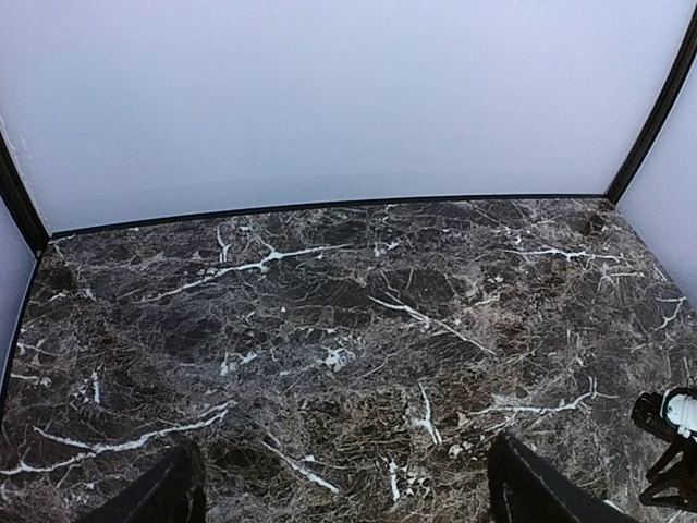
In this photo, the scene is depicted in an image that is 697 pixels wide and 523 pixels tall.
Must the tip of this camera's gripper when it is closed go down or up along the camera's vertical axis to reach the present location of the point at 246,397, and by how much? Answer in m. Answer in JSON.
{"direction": "down", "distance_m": 0.080}

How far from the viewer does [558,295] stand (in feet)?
1.585

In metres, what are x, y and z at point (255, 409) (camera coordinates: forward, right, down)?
(0.342, -0.083, 0.143)

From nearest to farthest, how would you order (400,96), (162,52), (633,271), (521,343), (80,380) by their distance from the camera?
(80,380) < (162,52) < (521,343) < (400,96) < (633,271)

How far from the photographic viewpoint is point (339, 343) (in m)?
0.403

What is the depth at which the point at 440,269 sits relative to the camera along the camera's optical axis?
1.616 ft

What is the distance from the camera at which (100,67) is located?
34.2 cm

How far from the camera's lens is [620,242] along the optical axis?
59.7cm

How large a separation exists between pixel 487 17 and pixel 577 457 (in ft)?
1.839

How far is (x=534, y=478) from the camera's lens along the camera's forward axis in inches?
2.61

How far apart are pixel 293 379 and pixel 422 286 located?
0.204 meters

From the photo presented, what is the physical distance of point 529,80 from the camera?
0.489 meters

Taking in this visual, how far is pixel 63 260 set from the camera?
43.2 cm

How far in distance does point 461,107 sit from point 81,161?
0.558m

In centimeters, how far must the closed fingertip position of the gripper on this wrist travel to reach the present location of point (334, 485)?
25.5

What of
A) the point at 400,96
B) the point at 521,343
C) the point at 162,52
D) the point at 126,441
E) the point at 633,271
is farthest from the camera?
the point at 633,271

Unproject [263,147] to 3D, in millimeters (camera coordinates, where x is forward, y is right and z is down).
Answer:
(492, -105, -159)

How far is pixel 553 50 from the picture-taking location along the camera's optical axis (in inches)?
17.78

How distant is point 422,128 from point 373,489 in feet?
1.558

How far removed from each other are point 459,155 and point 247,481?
54.6 cm

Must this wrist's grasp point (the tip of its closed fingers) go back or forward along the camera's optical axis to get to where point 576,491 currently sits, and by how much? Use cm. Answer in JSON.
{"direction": "back", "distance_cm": 3.5}

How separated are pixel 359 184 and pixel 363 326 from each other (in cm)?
25.2

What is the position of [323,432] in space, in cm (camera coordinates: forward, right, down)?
(33.5, -1.5, 16.2)

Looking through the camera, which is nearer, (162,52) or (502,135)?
(162,52)

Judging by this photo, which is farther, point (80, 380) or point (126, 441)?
point (80, 380)

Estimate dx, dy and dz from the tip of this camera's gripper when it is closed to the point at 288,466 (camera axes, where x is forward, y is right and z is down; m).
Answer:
(0.215, -0.050, 0.133)

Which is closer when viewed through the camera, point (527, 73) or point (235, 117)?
point (235, 117)
